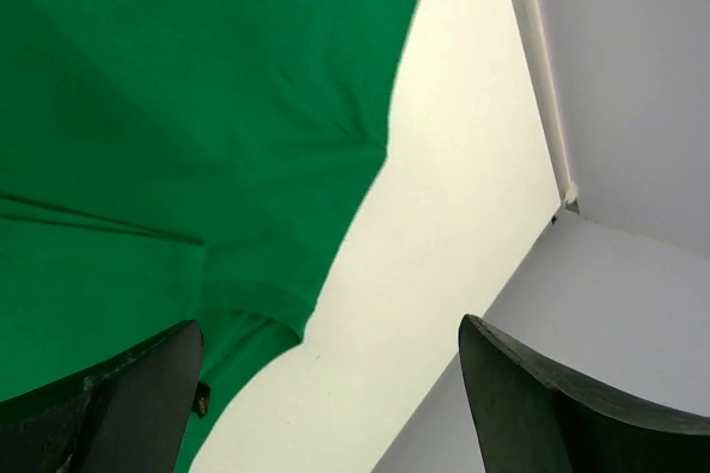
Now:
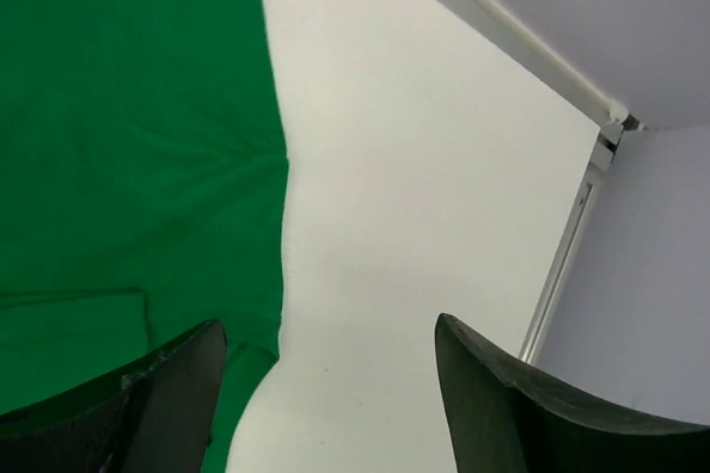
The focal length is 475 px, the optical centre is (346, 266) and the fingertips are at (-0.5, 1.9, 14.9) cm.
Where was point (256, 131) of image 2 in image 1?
[372, 118]
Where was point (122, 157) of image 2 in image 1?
[250, 95]
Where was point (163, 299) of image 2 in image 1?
[222, 258]
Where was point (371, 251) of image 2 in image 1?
[397, 260]
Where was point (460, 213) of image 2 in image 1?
[461, 244]
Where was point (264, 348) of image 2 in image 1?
[293, 329]
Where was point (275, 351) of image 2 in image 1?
[300, 335]
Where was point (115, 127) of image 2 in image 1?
[257, 59]
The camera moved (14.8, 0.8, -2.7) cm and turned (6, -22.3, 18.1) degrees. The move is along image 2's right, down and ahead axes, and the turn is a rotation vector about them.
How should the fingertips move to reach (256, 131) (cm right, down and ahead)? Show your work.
Same point in image 1: (372, 118)
Lens distortion: small
Corrected for the turn = (372, 118) rotated by (-6, 22.3, -18.1) degrees = (520, 130)
Shift in x = 520 - 256 = 264 px
Pixels from centre = 520 - 346 = 174 px
Depth = (focal length × move right - pixels from centre × move ahead) / shift = (475 × 14.8 - 174 × (-2.7)) / 264 = (7030 - (-469.8)) / 264 = 7499.8 / 264 = 28.4 cm
Right of the camera = (x - centre x) × depth / focal length = (256 - 346) × 28.4 / 475 = -5.4 cm
Down from the camera = (y - centre y) × depth / focal length = (131 - 266) × 28.4 / 475 = -8.1 cm
From the fingertips = (right, down, depth) - fingertips = (-5.4, -8.1, 28.4) - (-0.5, 1.9, 14.9) = (-4.9, -10.0, 13.5) cm
If I closed now, would that point be between the fingertips? no
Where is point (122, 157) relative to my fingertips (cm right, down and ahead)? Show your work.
Same point in image 1: (250, 95)
Lens distortion: small
Corrected for the turn = (250, 95) rotated by (-6, 22.3, -18.1) degrees = (396, 160)
Shift in x = 396 - 122 = 274 px
Pixels from centre = 396 - 346 = 50 px
Depth = (focal length × move right - pixels from centre × move ahead) / shift = (475 × 14.8 - 50 × (-2.7)) / 274 = (7030 - (-135)) / 274 = 7165 / 274 = 26.1 cm
Right of the camera = (x - centre x) × depth / focal length = (122 - 346) × 26.1 / 475 = -12.3 cm
Down from the camera = (y - centre y) × depth / focal length = (157 - 266) × 26.1 / 475 = -6.0 cm
From the fingertips = (right, down, depth) - fingertips = (-12.3, -6.0, 26.1) - (-0.5, 1.9, 14.9) = (-11.8, -7.9, 11.2) cm
If I closed now, would that point be between the fingertips? no
